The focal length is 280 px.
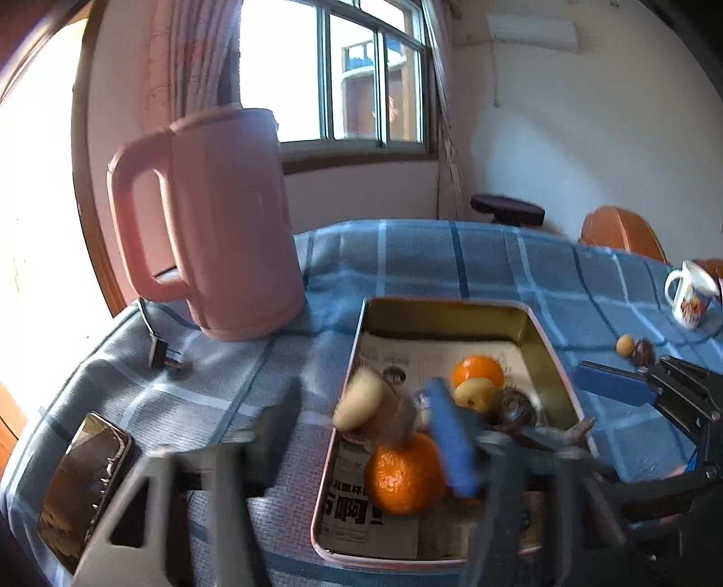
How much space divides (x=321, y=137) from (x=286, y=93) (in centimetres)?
31.4

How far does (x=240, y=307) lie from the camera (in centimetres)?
25.7

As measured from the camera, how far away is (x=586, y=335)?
0.251 metres

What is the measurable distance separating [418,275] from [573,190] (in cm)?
246.4

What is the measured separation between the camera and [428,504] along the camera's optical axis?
0.362 ft

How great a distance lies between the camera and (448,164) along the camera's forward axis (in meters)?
2.111

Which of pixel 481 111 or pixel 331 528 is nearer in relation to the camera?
pixel 331 528

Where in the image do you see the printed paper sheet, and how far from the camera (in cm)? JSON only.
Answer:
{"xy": [361, 515], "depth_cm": 12.6}

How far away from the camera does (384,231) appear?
0.380 m

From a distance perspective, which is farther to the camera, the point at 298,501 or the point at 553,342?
the point at 553,342

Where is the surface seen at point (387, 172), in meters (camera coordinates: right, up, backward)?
(0.154, 0.895, -1.628)

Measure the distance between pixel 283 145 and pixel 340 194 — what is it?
41.6 cm

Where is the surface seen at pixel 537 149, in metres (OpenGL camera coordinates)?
(1.521, 1.414, -1.770)

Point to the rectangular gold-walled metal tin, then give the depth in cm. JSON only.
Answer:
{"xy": [452, 311], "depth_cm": 24.1}

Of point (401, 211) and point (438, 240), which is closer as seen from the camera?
point (438, 240)

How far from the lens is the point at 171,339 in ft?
0.856

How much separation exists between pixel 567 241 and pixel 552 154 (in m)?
2.249

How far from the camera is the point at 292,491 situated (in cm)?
13.6

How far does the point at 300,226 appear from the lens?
48.28 inches
